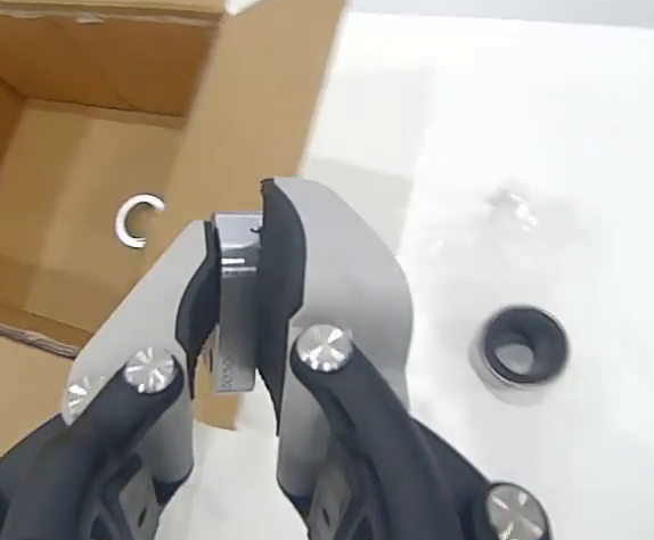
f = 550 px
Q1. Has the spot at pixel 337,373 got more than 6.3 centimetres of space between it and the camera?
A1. yes

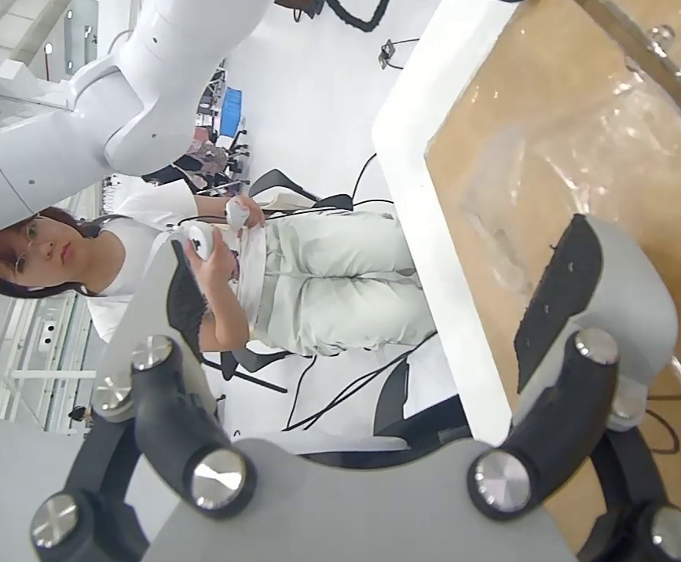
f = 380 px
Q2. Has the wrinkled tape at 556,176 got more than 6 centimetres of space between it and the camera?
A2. yes

